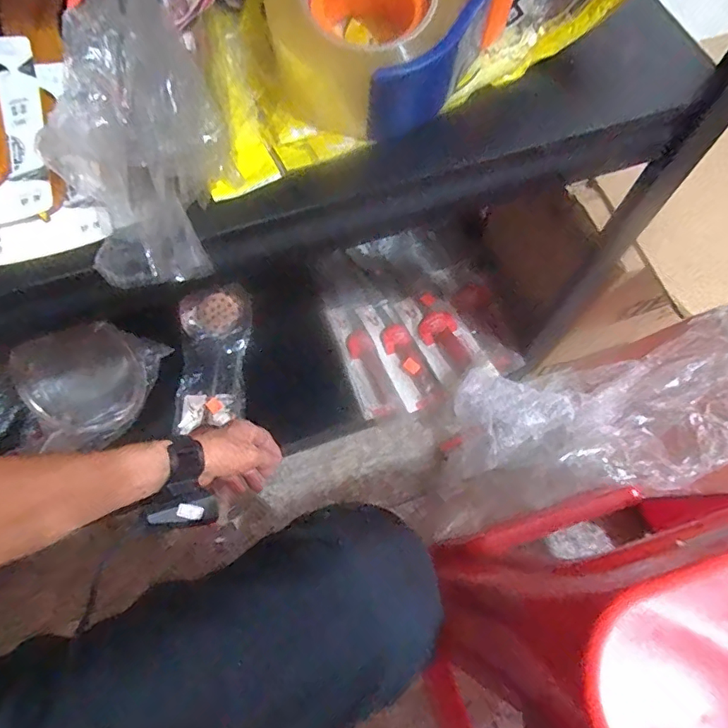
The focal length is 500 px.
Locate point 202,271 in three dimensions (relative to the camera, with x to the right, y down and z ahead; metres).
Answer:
(-0.096, -0.055, 0.295)

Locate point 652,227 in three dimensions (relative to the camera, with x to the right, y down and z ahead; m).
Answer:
(0.303, -0.143, 0.521)

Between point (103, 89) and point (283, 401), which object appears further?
point (283, 401)

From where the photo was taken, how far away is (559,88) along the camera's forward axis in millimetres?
393

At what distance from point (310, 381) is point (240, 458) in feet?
0.803

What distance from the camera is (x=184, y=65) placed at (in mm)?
272

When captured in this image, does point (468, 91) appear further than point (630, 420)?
No

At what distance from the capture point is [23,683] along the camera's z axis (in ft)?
1.026

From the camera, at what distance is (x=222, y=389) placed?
0.769 metres

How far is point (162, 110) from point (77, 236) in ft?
0.283

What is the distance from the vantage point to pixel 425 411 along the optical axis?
0.748m

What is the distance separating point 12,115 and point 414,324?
576 millimetres

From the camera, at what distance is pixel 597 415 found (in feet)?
2.370

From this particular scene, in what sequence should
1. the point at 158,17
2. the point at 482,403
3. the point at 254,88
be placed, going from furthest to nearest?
the point at 482,403, the point at 254,88, the point at 158,17

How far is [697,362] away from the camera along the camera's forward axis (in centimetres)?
81.9

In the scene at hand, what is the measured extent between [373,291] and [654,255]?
41.8 centimetres

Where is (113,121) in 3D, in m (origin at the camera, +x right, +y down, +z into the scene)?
(-0.145, -0.140, 0.287)

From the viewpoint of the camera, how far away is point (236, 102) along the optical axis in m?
0.332

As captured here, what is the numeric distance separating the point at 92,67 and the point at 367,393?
21.56 inches

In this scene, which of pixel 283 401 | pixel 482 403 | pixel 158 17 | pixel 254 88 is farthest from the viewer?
pixel 283 401

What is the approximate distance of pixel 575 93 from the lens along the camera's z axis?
39.5cm

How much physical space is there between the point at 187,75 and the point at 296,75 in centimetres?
6.7

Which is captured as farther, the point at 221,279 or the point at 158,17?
the point at 221,279
